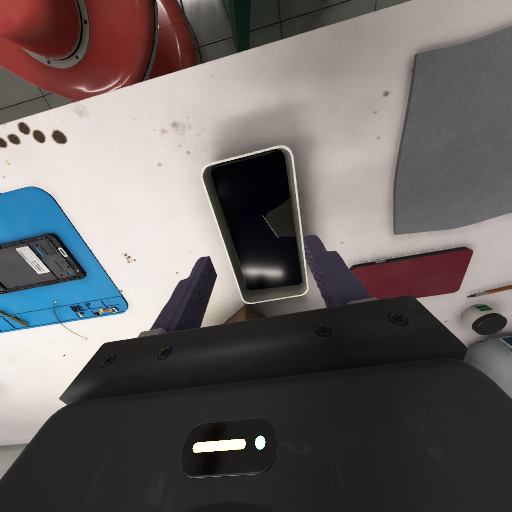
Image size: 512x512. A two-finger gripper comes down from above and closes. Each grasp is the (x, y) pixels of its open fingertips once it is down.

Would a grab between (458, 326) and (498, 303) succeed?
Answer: Yes

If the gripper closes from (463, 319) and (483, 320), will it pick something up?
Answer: No

